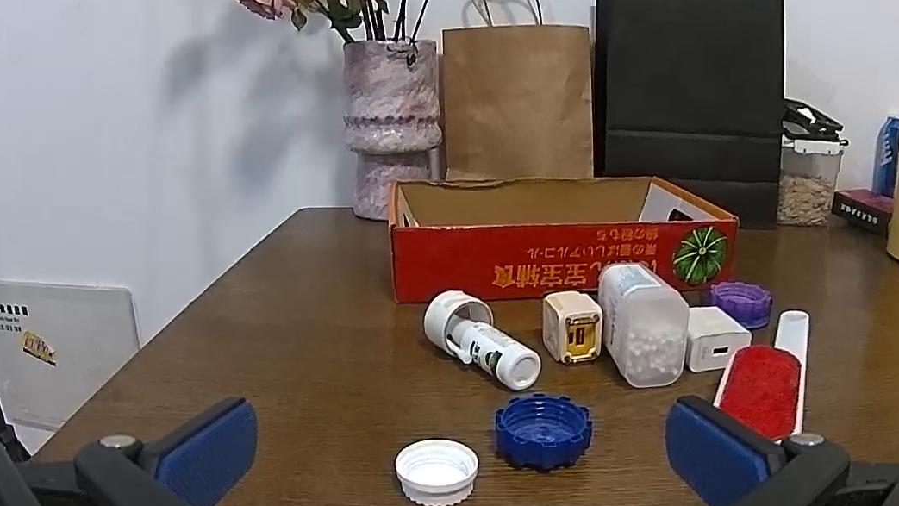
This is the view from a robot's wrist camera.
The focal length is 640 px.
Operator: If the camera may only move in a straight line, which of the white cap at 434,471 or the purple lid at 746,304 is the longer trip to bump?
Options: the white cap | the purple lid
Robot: the purple lid
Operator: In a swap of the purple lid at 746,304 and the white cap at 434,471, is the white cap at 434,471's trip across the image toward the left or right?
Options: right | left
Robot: right
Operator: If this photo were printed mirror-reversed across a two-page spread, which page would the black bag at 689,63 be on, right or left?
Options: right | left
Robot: left
